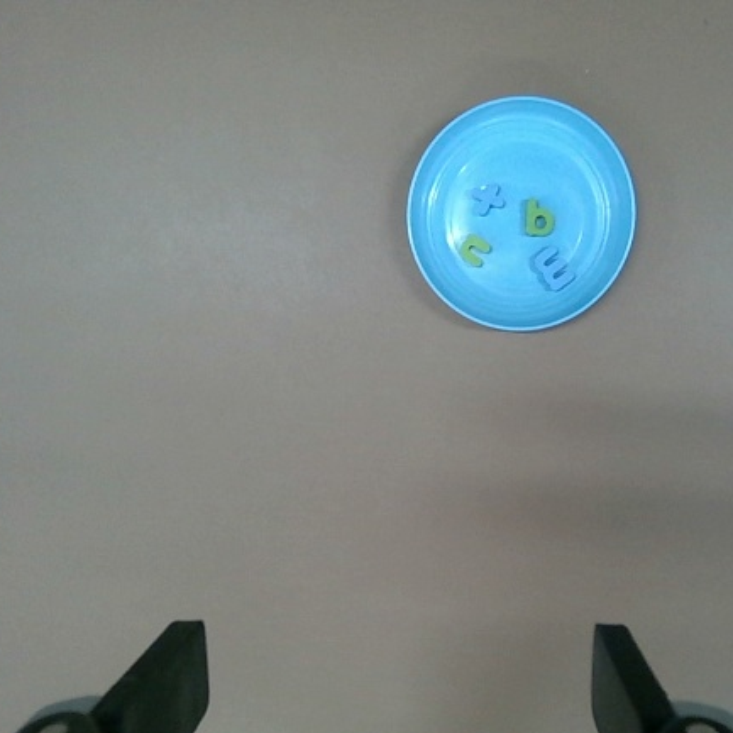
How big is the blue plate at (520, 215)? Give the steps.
True size ≈ 19.9 cm
Opposite edges: (439, 295), (603, 131)
Apparent size = sqrt((603 - 439)^2 + (295 - 131)^2) = 232 px
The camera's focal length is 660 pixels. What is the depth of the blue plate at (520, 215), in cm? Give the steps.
Depth = focal length * true size / apparent size = 660 * 19.9 / 232 = 56.6 cm
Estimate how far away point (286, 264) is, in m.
0.603
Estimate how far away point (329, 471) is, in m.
0.632
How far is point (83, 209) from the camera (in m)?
0.597
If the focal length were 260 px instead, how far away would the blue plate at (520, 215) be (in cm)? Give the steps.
Depth = focal length * true size / apparent size = 260 * 19.9 / 232 = 22.3 cm
